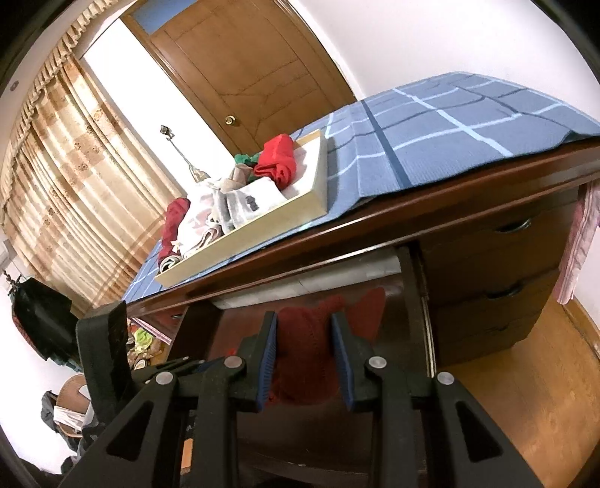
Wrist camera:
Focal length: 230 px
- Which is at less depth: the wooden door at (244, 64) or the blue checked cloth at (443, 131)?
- the blue checked cloth
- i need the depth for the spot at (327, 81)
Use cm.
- 116.3 cm
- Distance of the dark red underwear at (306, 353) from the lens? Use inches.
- 4.3 in
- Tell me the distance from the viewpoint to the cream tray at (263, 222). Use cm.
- 23.0 cm
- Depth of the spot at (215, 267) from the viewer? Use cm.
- 28.5 cm
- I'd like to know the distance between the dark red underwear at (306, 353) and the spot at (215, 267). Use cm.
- 21.3 cm
